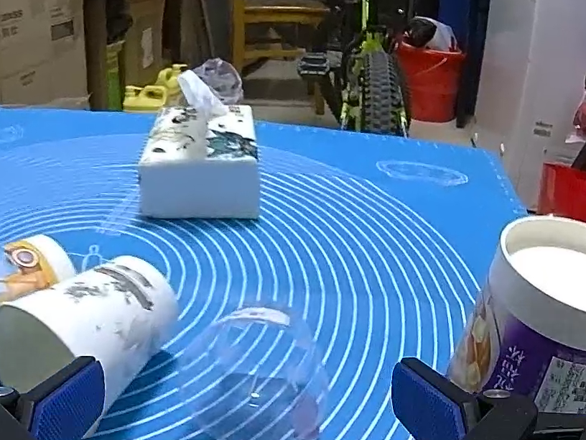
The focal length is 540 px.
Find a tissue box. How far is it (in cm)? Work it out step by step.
Pixel: (199, 162)
Edges: (138, 162), (257, 162)
Span in pixels = 257 - 138 = 119 px
Actual span ≈ 8.6 cm
Distance from the camera = focal length × actual span / span in pixels = 540 × 8.6 / 119 = 39.0 cm
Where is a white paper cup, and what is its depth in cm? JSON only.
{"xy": [24, 267], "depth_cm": 25.5}
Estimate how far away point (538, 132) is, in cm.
128.6
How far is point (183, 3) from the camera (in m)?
1.851
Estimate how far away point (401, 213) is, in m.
0.423
